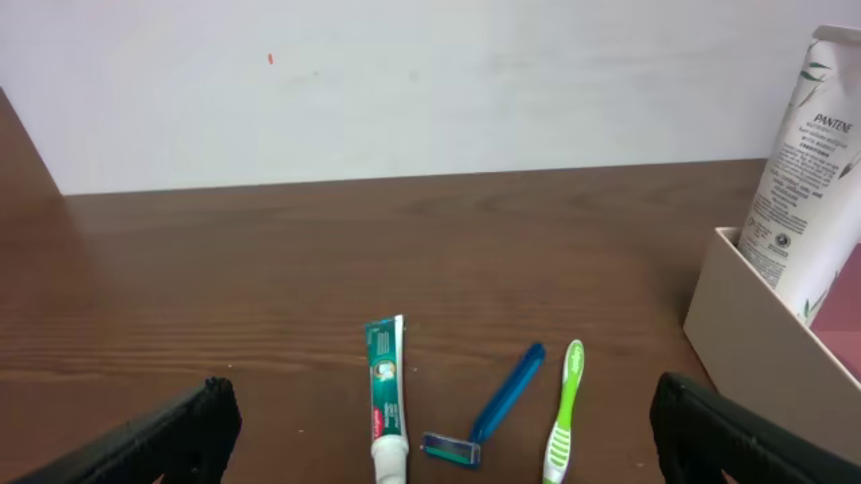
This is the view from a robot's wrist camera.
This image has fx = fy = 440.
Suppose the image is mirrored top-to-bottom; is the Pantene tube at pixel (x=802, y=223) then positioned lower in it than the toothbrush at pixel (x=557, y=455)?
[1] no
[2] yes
[2]
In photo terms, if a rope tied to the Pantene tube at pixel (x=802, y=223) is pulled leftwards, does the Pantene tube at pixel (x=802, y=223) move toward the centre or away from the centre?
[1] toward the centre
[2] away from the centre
[1]
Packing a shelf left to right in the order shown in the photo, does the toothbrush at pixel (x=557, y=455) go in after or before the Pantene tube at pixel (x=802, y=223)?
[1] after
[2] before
[2]
